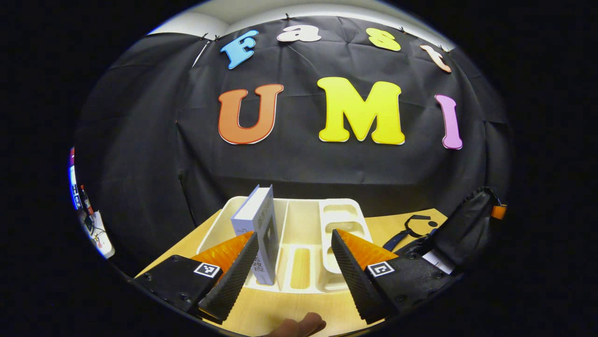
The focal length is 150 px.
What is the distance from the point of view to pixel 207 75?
51.1 cm

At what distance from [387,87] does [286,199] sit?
610 millimetres

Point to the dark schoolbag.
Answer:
(467, 229)

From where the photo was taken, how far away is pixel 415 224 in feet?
1.401

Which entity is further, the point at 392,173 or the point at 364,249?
the point at 392,173

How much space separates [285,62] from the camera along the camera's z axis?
0.473 meters

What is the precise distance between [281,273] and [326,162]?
16.82 inches

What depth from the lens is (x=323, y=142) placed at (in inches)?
20.48

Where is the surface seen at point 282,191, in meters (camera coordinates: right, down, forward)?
(-0.055, 0.086, 0.567)

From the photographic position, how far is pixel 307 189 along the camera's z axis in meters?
0.554

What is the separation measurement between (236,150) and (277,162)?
0.591 feet

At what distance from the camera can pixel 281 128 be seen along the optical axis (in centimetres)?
52.8

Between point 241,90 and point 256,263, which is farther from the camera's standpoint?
point 241,90

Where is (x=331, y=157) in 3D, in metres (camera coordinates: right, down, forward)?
(0.127, -0.059, 0.526)

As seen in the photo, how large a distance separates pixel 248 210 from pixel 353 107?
51.4cm

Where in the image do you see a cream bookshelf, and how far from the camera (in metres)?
[299,234], 0.393 metres

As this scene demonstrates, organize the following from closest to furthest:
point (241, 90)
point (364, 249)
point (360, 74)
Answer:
point (364, 249) → point (360, 74) → point (241, 90)

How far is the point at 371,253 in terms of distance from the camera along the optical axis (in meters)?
0.087

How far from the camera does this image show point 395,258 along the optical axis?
2.72 inches
